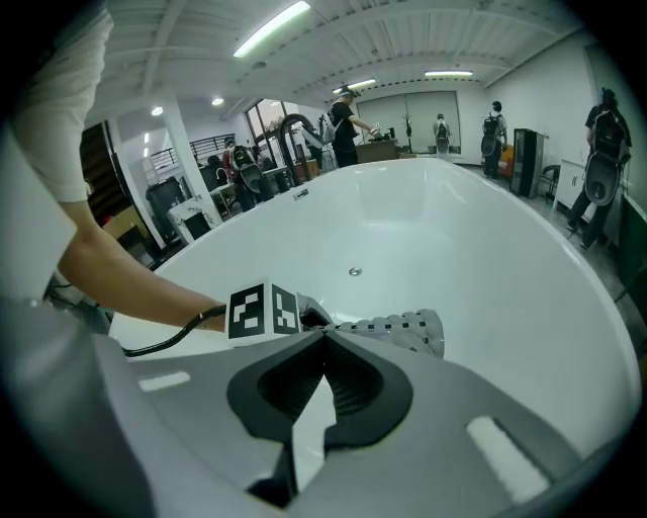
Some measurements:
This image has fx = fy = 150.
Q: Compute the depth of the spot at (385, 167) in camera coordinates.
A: 0.981 m
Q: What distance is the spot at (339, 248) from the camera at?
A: 0.965 m
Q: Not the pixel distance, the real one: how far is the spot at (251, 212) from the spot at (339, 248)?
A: 0.600 m
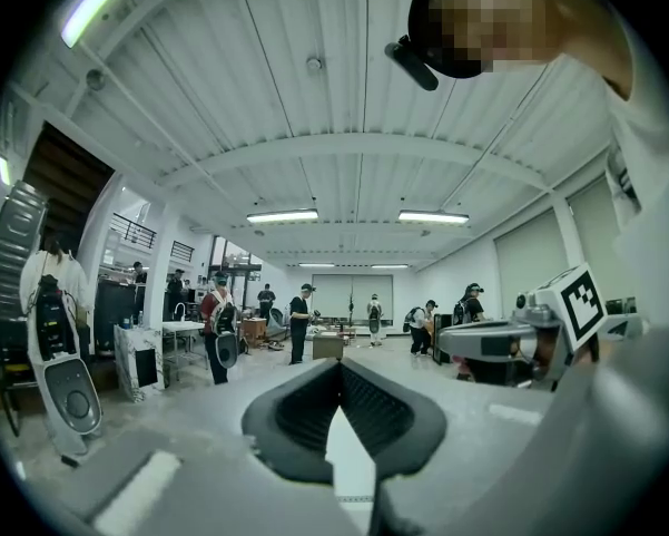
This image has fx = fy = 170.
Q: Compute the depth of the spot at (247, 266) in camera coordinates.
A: 5.187 m
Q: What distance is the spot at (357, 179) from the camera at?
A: 2.097 m
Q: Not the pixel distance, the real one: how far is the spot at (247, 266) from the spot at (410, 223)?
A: 4.910 m
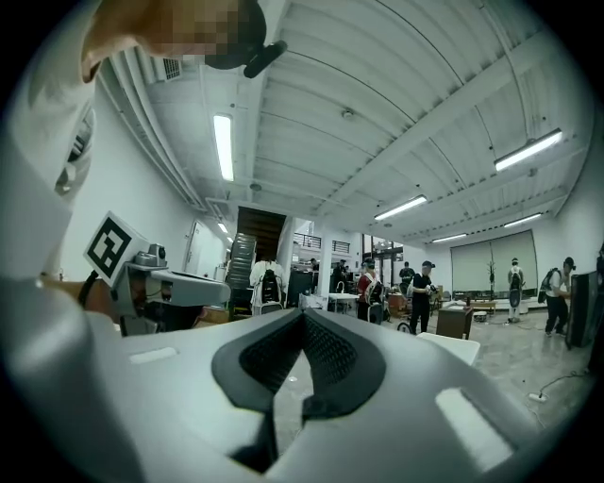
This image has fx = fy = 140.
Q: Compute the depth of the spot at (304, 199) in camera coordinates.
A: 3.134 m
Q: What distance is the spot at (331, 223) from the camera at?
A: 3.721 m
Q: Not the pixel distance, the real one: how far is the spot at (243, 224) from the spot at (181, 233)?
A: 1.674 m
